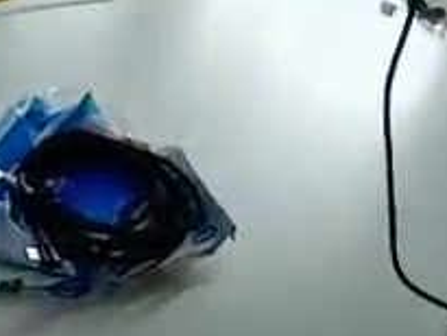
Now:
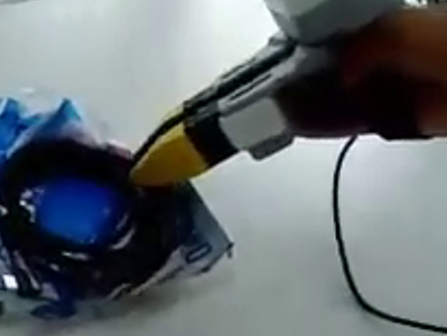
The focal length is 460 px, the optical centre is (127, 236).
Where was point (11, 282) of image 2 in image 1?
[35, 255]
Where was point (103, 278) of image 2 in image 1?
[121, 256]
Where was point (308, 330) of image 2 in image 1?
[310, 309]
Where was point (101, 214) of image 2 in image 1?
[121, 198]
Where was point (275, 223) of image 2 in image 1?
[277, 208]
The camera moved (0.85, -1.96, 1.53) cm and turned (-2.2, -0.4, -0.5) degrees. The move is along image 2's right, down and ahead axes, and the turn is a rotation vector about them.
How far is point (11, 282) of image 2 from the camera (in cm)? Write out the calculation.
Same point in image 1: (35, 255)
Lens distortion: small
Without the rotation = (35, 255) rotated by (2.2, 0.4, 0.5) degrees = (38, 237)
Parallax in y = 237 - 282 = -45 px
Pixels from centre = 237 - 236 = 1 px
Depth = (focal length × move down - pixels from centre × move ahead) / parallax = (460 × (-1.96) - 1 × 1.53) / (-45) = (-901.6 - 1.53) / (-45) = -903.13 / (-45) = 20.1 cm
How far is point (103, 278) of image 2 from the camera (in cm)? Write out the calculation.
Same point in image 1: (121, 256)
Lens distortion: small
Without the rotation = (121, 256) rotated by (2.2, 0.4, 0.5) degrees = (124, 238)
Parallax in y = 238 - 278 = -40 px
Pixels from centre = 238 - 236 = 2 px
Depth = (focal length × move down - pixels from centre × move ahead) / parallax = (460 × (-1.96) - 2 × 1.53) / (-40) = (-901.6 - 3.06) / (-40) = -904.66 / (-40) = 22.6 cm
